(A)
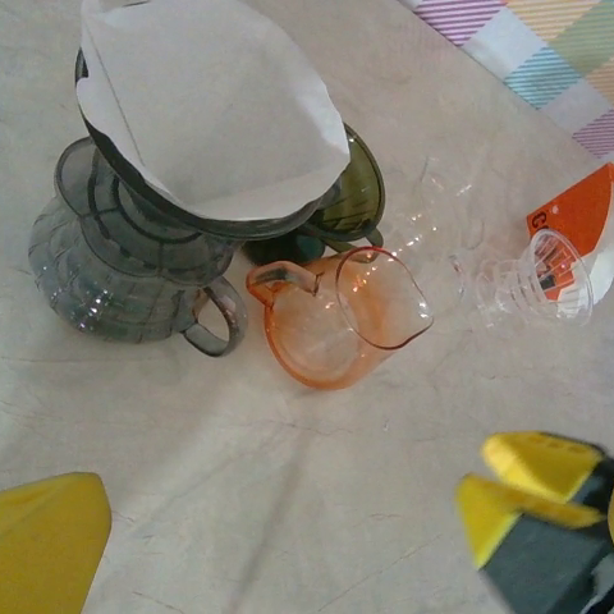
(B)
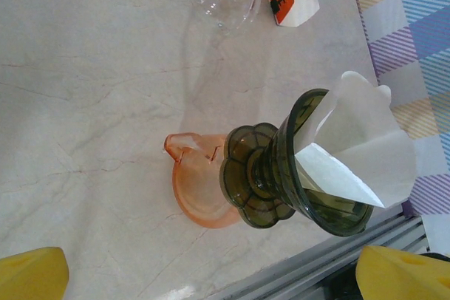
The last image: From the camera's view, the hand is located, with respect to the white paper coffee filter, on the left.
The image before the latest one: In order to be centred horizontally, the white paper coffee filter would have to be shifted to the right.
